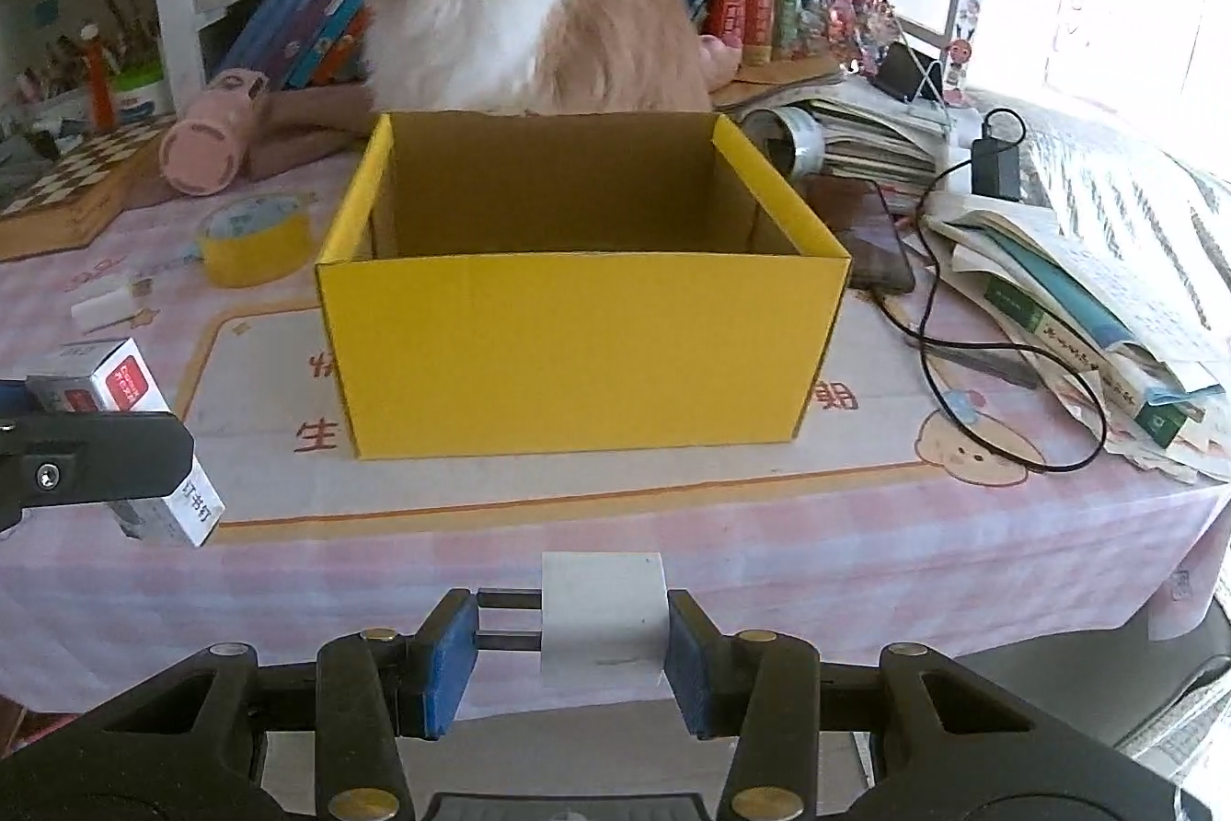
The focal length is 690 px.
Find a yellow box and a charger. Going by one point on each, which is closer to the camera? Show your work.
Yellow box: at (581, 346), depth ≈ 30.9 cm
Charger: at (601, 619), depth ≈ 13.4 cm
Compare the depths: 13.4 < 30.9
Answer: charger
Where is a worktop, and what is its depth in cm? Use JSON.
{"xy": [772, 517], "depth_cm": 33.4}
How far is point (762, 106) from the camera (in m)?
0.642
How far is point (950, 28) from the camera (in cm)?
65.0
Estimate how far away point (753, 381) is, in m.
0.336
